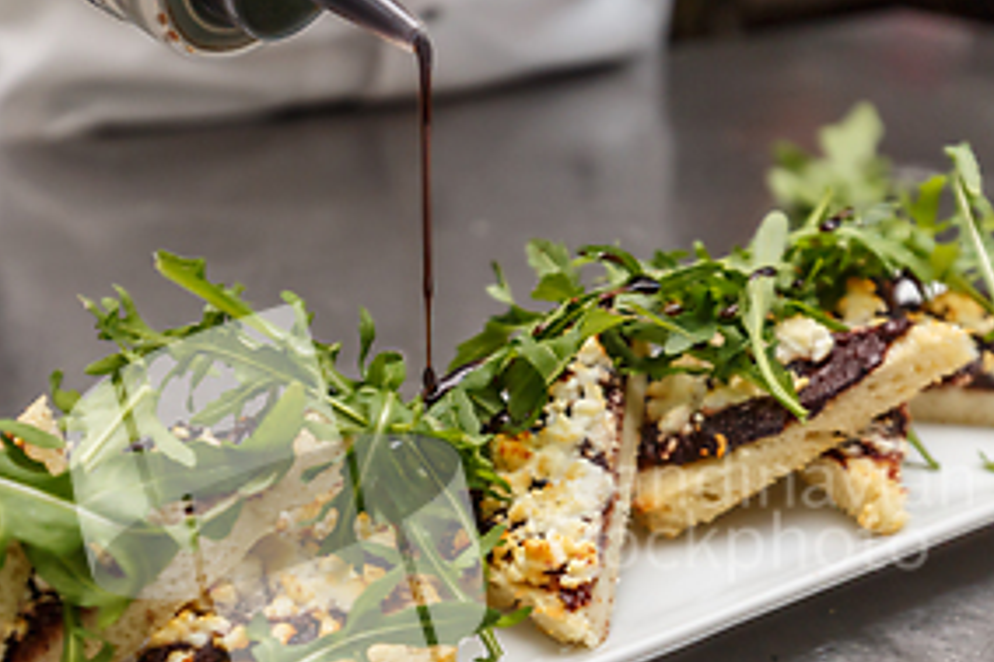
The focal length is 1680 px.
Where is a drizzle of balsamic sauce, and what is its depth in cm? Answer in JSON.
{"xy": [428, 201], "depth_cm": 37.6}
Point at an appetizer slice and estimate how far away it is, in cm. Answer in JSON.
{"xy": [138, 621], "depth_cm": 32.7}
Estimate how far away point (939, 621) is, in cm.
38.9
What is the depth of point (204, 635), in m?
0.323
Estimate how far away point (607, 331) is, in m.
0.386
